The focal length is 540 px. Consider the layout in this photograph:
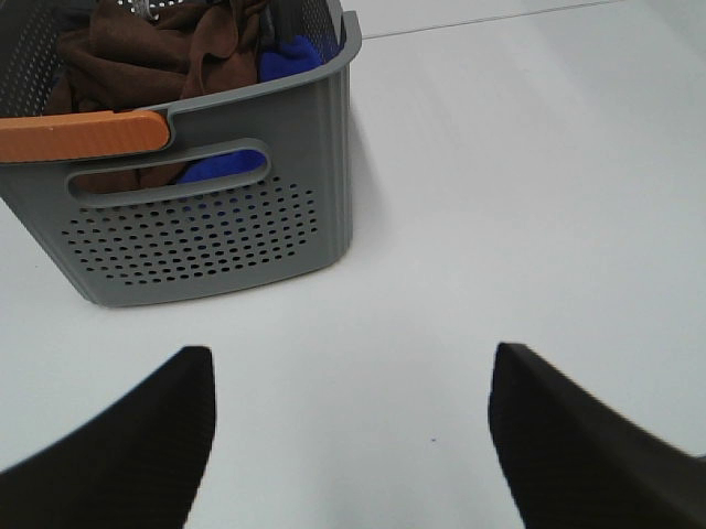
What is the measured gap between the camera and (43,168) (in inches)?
12.36

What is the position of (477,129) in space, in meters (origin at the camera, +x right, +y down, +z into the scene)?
(0.133, -0.117, 0.575)

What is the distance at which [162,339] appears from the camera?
1.384 feet

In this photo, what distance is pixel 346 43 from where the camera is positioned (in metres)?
0.327

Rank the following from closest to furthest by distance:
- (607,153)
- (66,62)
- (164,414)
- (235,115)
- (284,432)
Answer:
(164,414), (235,115), (284,432), (66,62), (607,153)

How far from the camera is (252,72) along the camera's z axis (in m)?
0.484

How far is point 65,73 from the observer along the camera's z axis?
475 millimetres

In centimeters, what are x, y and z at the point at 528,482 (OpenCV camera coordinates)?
(3.3, 4.4, 10.1)

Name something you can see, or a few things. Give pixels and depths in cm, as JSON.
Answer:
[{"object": "blue cloth", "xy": [289, 55], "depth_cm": 57.9}, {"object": "towel", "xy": [134, 55], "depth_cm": 45.0}, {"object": "basket", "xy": [220, 219], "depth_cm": 37.4}, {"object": "orange handle", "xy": [78, 136], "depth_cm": 29.1}]

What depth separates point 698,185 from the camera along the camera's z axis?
506 millimetres

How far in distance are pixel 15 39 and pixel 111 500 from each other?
49.3cm

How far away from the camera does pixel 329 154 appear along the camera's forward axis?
0.360 m

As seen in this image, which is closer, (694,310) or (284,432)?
(284,432)

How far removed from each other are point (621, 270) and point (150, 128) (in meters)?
0.371

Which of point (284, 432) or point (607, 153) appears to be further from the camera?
point (607, 153)

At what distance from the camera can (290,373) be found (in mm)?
399

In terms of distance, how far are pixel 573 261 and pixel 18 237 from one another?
0.489 m

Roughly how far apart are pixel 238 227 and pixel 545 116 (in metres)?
0.371
